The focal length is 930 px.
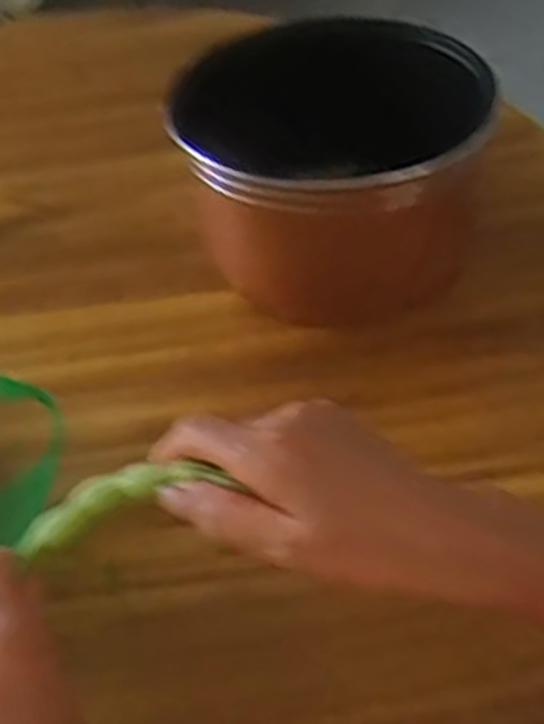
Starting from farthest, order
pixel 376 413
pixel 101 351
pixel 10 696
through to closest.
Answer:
1. pixel 101 351
2. pixel 376 413
3. pixel 10 696

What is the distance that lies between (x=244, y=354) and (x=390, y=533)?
314 millimetres

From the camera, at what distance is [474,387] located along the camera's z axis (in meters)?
0.606

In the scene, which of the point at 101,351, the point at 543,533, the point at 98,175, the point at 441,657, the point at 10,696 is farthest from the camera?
the point at 98,175

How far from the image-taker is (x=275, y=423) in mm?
364

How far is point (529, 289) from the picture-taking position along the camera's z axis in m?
0.654

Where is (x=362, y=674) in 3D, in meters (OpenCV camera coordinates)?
(0.046, 0.156, 0.490)

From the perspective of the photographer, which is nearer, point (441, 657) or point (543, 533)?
point (543, 533)

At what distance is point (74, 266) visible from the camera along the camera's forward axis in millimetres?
755

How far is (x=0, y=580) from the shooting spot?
358mm

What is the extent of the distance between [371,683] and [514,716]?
70 millimetres

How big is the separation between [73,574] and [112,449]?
9.0cm

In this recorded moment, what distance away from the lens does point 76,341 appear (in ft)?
2.203

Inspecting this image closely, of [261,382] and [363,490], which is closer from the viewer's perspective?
[363,490]

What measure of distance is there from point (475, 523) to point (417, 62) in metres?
0.418

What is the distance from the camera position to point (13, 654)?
1.096 ft

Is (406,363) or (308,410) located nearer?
(308,410)

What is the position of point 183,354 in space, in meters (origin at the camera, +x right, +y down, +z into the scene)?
(-0.062, -0.007, 0.654)

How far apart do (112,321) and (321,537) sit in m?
0.376

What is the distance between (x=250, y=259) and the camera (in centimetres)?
65.5

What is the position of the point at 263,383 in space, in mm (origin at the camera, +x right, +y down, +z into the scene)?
(-6, 14, 629)

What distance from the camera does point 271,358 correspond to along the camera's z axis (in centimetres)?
64.2

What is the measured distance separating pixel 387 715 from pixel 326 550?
0.558 ft
